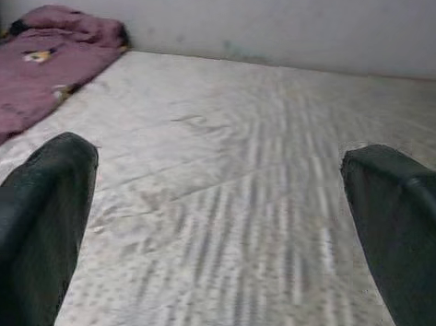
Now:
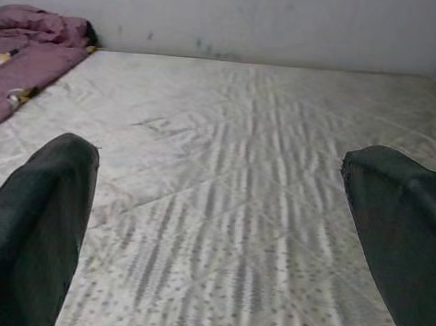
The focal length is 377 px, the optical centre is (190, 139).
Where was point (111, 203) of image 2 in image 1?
[161, 192]
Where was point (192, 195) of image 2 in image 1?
[235, 186]
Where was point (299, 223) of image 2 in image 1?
[339, 215]
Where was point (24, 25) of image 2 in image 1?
[60, 25]
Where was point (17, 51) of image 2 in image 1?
[55, 49]
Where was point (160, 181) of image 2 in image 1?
[205, 173]
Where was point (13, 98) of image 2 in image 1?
[57, 93]
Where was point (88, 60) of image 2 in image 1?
[122, 59]
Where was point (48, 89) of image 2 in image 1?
[87, 86]
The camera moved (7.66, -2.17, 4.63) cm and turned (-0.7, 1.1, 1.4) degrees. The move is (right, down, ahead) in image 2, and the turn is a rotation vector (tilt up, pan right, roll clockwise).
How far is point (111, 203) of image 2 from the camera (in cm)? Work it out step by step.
In image 1: (161, 192)
Lens distortion: small
Corrected for the turn = (161, 192) rotated by (0.7, -1.1, -1.4) degrees = (155, 188)
Disparity in x = 155 - 111 = 44 px
Pixels from centre = 155 - 190 = -35 px
Depth = (focal length × move right - pixels from centre × move ahead) / disparity = (377 × 7.66 - (-35) × 4.63) / 44 = (2887.82 - (-162.05)) / 44 = 3049.87 / 44 = 69.3 cm
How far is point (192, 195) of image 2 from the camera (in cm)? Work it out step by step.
In image 1: (235, 186)
Lens distortion: small
Corrected for the turn = (235, 186) rotated by (0.7, -1.1, -1.4) degrees = (229, 180)
Disparity in x = 229 - 192 = 37 px
Pixels from centre = 229 - 190 = 39 px
Depth = (focal length × move right - pixels from centre × move ahead) / disparity = (377 × 7.66 - 39 × 4.63) / 37 = (2887.82 - 180.57) / 37 = 2707.25 / 37 = 73.2 cm
